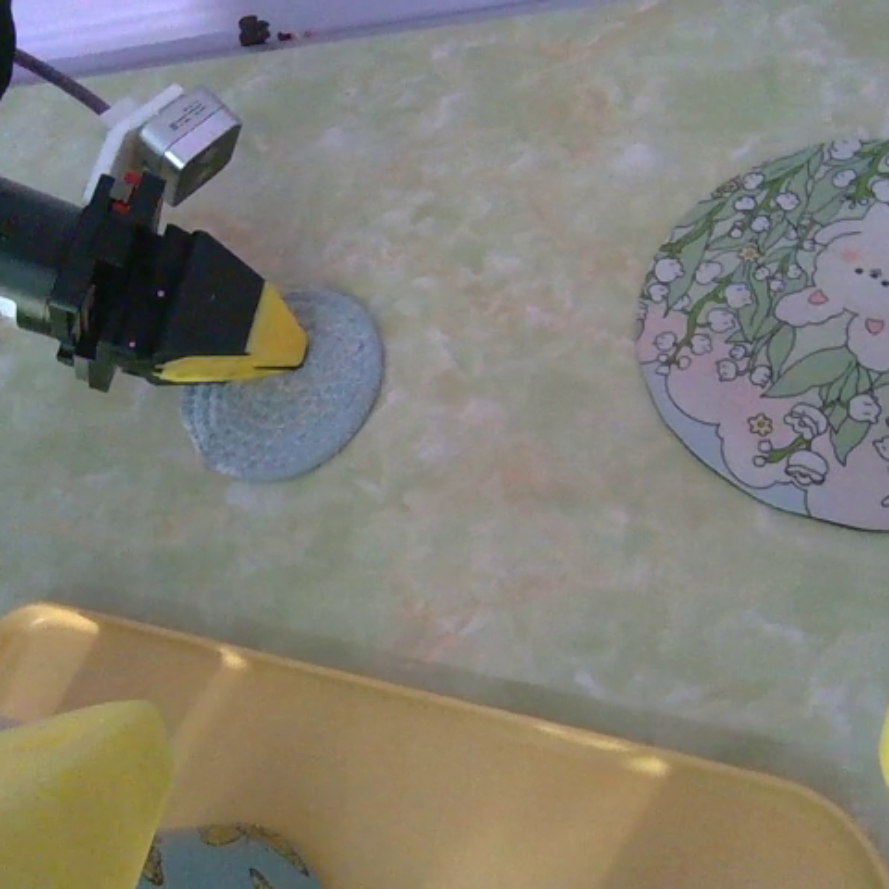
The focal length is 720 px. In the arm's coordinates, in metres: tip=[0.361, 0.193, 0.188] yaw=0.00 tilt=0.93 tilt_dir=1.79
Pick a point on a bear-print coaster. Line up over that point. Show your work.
Bear-print coaster: pixel (869, 319)
Where the gripper would land: (670, 774)
Gap right in the image ≈ 0.097 m
Gap up in the image ≈ 0.161 m
Image right, in the arm's axes = (cos(yaw), sin(yaw)) = (cos(0.00), sin(0.00)) = (1.000, 0.000)
Image up, in the arm's axes = (-sin(yaw), cos(yaw)) = (0.000, 1.000)
Move = gap right · image right + gap up · image up = 0.097 · (1.000, 0.000) + 0.161 · (0.000, 1.000) = (0.097, 0.161) m
Target = tip + move = (0.361, 0.193) + (0.097, 0.161) = (0.458, 0.354) m
Distance to move = √(0.097² + 0.161²) = 0.188 m
Already lined up (within 0.02 m)? 0.188 ≥ 0.02, so no
